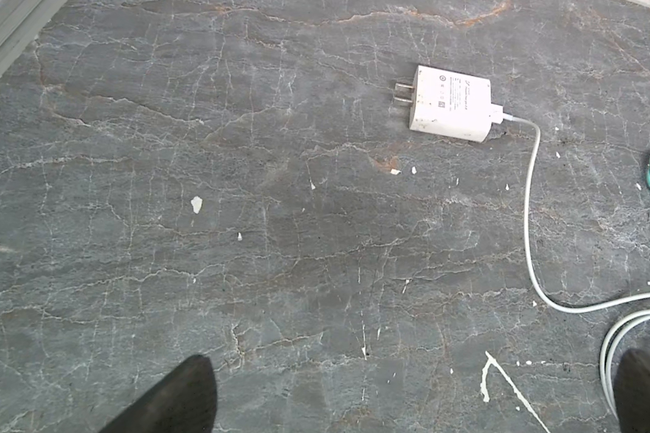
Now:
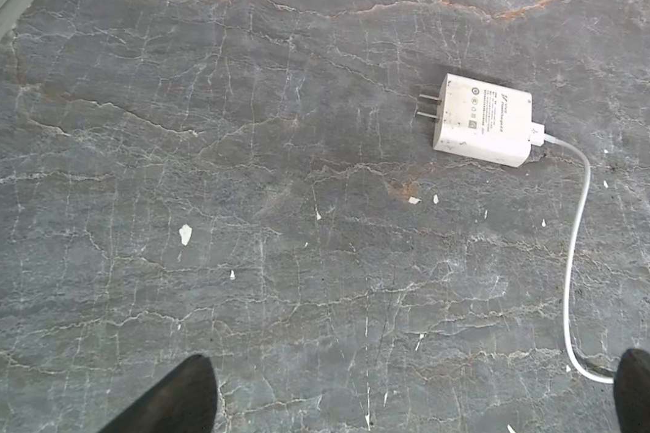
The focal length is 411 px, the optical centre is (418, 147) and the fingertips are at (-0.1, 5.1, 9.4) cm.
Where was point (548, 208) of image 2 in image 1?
[510, 175]
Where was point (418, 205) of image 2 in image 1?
[399, 176]
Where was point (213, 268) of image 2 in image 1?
[222, 231]
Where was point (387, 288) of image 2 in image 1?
[376, 243]
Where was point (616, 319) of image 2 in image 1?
[573, 262]
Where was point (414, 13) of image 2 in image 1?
[388, 21]
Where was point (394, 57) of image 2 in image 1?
[372, 57]
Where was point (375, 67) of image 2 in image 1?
[356, 65]
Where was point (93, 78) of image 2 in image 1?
[109, 78]
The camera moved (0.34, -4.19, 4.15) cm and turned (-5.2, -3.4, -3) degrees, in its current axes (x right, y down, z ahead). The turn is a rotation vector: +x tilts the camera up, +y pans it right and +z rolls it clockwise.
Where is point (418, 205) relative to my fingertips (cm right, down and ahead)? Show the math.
In image 1: (399, 176)
Lens distortion: small
Corrected for the turn = (399, 176) rotated by (5.2, 3.4, 3) degrees = (423, 138)
Shift in y = 138 - 205 = -67 px
Pixels from centre = 138 - 147 = -9 px
Depth = (focal length * move down - pixels from centre * move ahead) / shift = (411 * (-4.19) - (-9) * 4.15) / (-67) = (-1722.09 - (-37.35)) / (-67) = -1684.74 / (-67) = 25.1 cm
Right of the camera ~ 0.0 cm
Down from the camera ~ 3.3 cm
Offset = (right, down, depth) - fingertips = (0.0, 3.3, 25.1) - (-0.1, 5.1, 9.4) = (0.1, -1.8, 15.7) cm
Would the fingertips close on that exact spot? no
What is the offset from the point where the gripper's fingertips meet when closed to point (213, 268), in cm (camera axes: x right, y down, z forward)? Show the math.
In image 1: (222, 231)
Lens distortion: small
Corrected for the turn = (222, 231) rotated by (5.2, 3.4, 3) degrees = (250, 182)
Shift in y = 182 - 268 = -86 px
Pixels from centre = 182 - 147 = 35 px
Depth = (focal length * move down - pixels from centre * move ahead) / shift = (411 * (-4.19) - 35 * 4.15) / (-86) = (-1722.09 - 145.25) / (-86) = -1867.34 / (-86) = 21.7 cm
Right of the camera ~ -10.8 cm
Down from the camera ~ 5.9 cm
Offset = (right, down, depth) - fingertips = (-10.8, 5.9, 21.7) - (-0.1, 5.1, 9.4) = (-10.7, 0.8, 12.3) cm
Would the fingertips close on that exact spot? no
